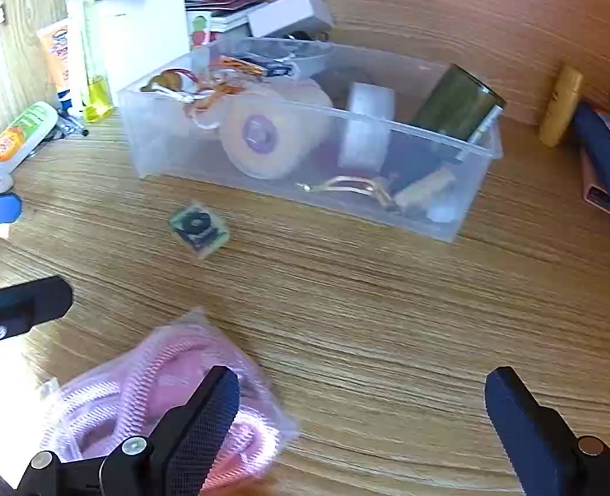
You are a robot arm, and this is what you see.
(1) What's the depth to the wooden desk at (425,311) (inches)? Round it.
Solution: 7 in
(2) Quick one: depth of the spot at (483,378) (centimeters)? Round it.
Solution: 15 cm
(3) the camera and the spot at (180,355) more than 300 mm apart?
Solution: no
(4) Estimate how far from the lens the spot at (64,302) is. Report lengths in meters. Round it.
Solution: 0.12 m
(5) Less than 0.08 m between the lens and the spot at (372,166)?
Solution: no
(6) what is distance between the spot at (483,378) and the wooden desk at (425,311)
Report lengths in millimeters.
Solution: 48 mm
